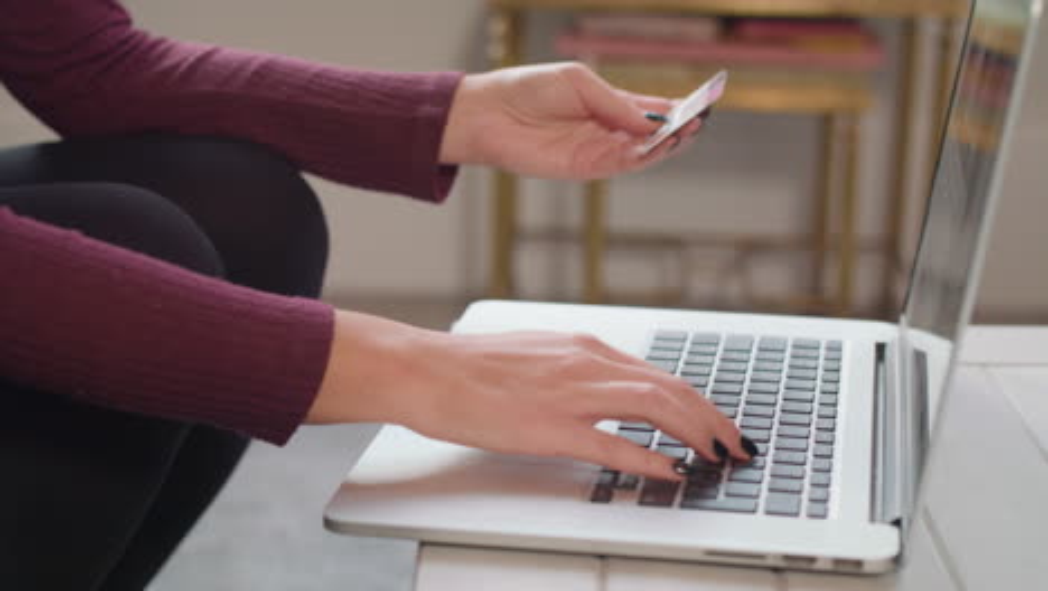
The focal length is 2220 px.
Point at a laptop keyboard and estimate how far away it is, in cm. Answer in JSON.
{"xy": [760, 410], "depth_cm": 107.8}
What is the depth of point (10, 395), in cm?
103.8
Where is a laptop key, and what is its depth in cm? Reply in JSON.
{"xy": [722, 504], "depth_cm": 96.8}
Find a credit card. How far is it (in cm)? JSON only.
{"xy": [688, 110], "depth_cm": 123.3}
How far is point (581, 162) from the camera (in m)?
1.286
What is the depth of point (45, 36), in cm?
130.3
